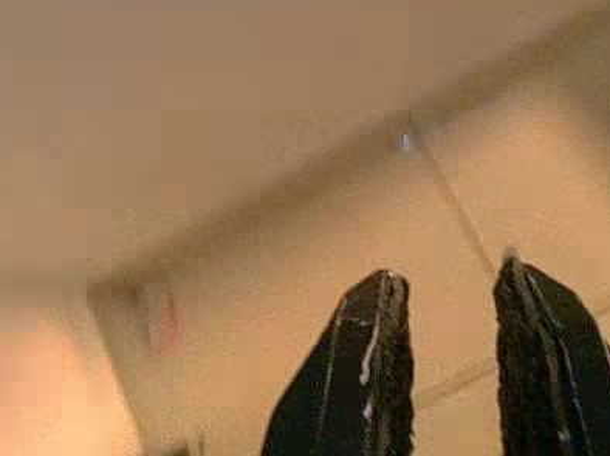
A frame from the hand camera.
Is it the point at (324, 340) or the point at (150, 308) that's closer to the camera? The point at (324, 340) is closer to the camera.
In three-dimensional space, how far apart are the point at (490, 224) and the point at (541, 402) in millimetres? I'd say 644 millimeters.
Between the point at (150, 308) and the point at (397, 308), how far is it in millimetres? roughly 791 millimeters
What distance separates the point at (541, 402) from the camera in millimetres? Estimated at 78 millimeters.
